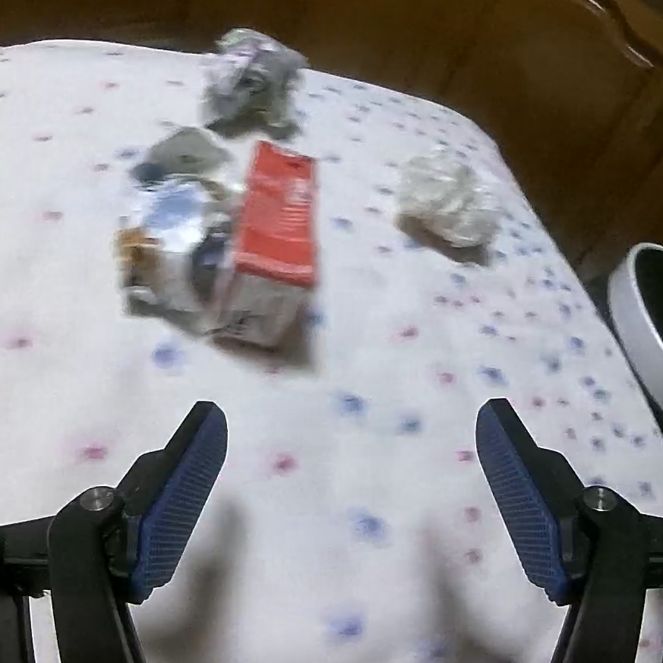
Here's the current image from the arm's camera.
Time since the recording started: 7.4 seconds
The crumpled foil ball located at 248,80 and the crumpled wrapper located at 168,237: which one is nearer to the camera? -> crumpled wrapper
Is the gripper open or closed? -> It is open.
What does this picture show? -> A two-fingered gripper is held over a white cloth with pink and blue specks, where a small red and white box and some crumpled litter are lying, with part of a white round container at the right edge.
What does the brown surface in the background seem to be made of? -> Polished wood.
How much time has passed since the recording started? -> 7.4 seconds have passed since the recording started.
